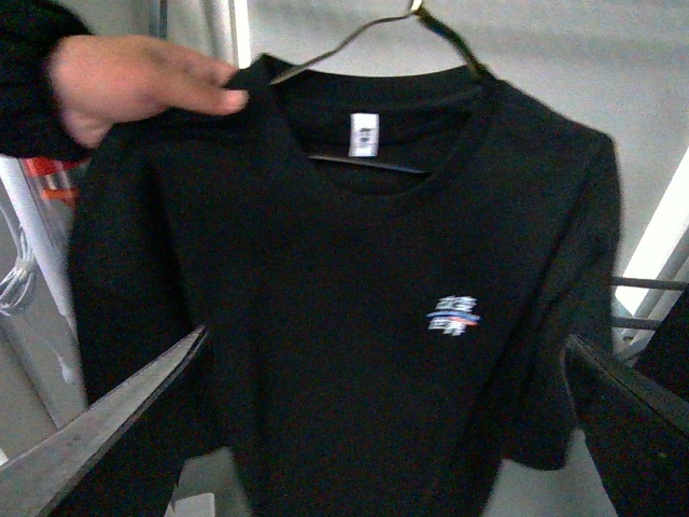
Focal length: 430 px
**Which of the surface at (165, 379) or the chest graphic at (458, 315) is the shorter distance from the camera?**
Closer: the surface at (165, 379)

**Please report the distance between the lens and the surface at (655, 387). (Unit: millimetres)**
Close to 81 millimetres.

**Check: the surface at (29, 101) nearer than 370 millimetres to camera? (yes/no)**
Yes.

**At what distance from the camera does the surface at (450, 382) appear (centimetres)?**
Approximately 37.5 centimetres.

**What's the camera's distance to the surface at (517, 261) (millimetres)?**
Its depth is about 316 millimetres.

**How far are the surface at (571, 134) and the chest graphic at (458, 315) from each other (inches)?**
Approximately 6.1 inches.

